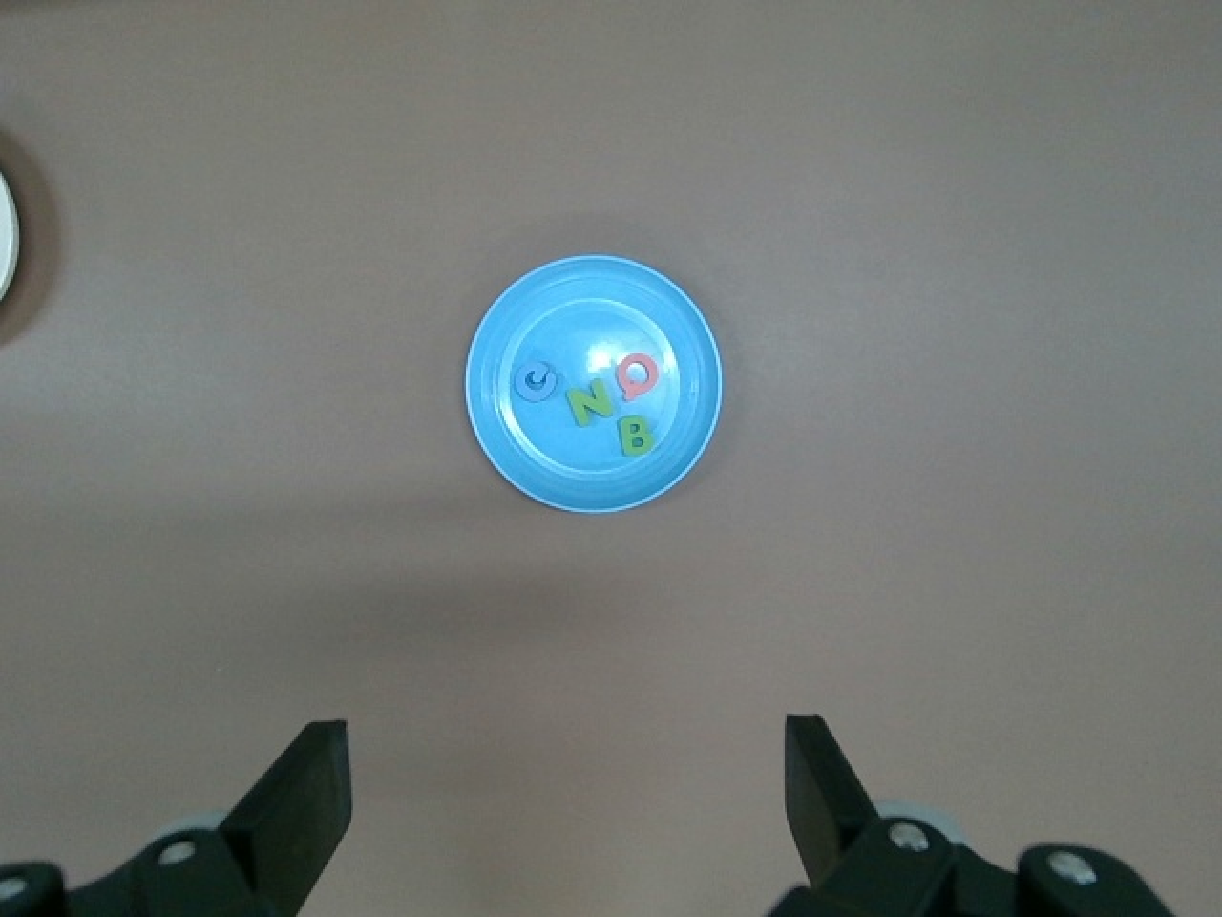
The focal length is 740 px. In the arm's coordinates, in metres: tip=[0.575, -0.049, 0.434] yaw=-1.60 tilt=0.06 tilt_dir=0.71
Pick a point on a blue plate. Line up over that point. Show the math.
Blue plate: pixel (594, 491)
Going straight down, the gripper lands at: (620, 502)
Error right in the image ≈ -0.020 m
Error up in the image ≈ 0.007 m
Image right, in the arm's axes = (cos(yaw), sin(yaw)) = (cos(-1.60), sin(-1.60)) = (-0.029, -1.000)
Image up, in the arm's axes = (-sin(yaw), cos(yaw)) = (1.000, -0.029)
Move = error right · image right + error up · image up = -0.020 · (-0.029, -1.000) + 0.007 · (1.000, -0.029) = (0.008, 0.020) m
New position = tip + move = (0.575, -0.049) + (0.008, 0.020) = (0.583, -0.029) m
Length of the move = √(0.008² + 0.020²) = 0.022 m
Lined up before the move (within 0.02 m)? 0.022 ≥ 0.02, so no
